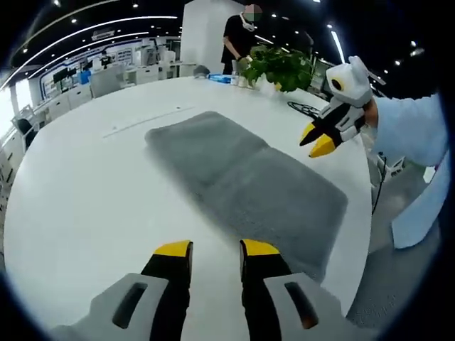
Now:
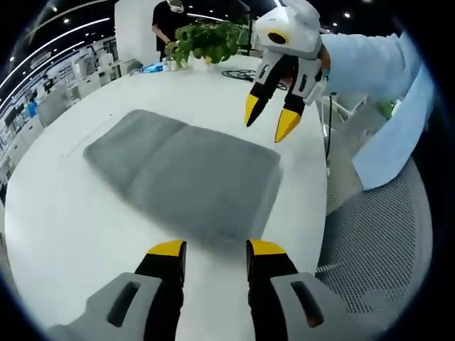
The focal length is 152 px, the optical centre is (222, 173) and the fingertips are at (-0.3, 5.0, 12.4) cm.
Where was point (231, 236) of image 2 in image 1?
[301, 260]
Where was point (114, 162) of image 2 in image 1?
[187, 156]
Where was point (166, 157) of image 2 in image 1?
[251, 171]
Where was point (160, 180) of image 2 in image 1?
[245, 193]
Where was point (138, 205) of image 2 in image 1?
[215, 210]
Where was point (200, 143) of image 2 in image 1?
[283, 167]
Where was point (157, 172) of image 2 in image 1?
[242, 185]
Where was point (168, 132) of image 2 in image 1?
[250, 146]
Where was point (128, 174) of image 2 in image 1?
[206, 174]
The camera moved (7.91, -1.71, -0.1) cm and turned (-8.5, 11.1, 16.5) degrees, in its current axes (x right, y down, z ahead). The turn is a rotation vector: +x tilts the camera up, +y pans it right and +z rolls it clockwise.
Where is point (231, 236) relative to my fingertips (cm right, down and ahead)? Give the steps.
In image 1: (301, 260)
Lens distortion: too large to triangulate
Depth by eye ~ 15.9 cm
Right of the camera ~ 1.0 cm
Down from the camera ~ 7.0 cm
Offset = (right, down, depth) - fingertips = (1.0, 7.0, 15.9) - (-0.3, 5.0, 12.4) = (1.3, 2.0, 3.5) cm
Between the fingers? no
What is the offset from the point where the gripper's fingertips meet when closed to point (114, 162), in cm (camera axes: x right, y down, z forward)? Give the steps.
In image 1: (187, 156)
Lens distortion: too large to triangulate
Depth by eye ~ 21.4 cm
Right of the camera ~ -18.6 cm
Down from the camera ~ -2.0 cm
Offset = (right, down, depth) - fingertips = (-18.6, -2.0, 21.4) - (-0.3, 5.0, 12.4) = (-18.3, -7.0, 9.0) cm
Between the fingers? no
